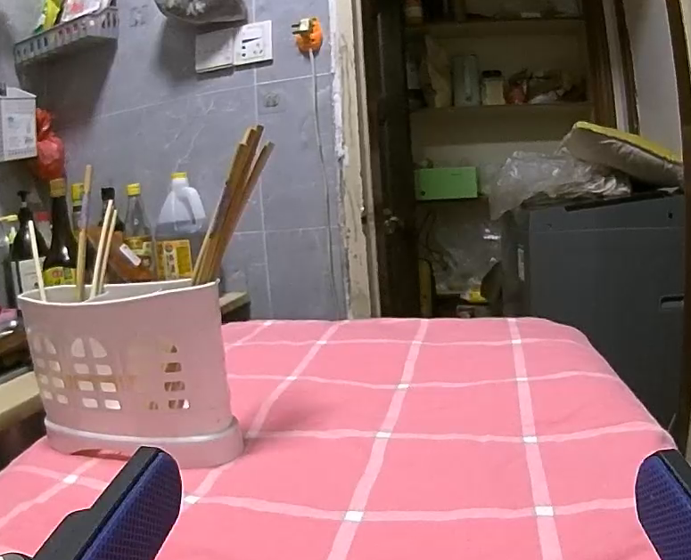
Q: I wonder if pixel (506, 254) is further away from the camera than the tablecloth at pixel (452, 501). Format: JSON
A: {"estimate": true}
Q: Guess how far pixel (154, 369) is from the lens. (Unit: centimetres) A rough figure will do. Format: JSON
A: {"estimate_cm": 37}
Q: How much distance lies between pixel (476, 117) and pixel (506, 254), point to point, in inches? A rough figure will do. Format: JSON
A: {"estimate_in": 32}
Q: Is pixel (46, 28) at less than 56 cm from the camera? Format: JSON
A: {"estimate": false}
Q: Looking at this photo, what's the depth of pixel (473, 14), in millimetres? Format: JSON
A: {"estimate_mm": 2119}
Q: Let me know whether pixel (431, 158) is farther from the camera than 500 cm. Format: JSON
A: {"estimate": false}
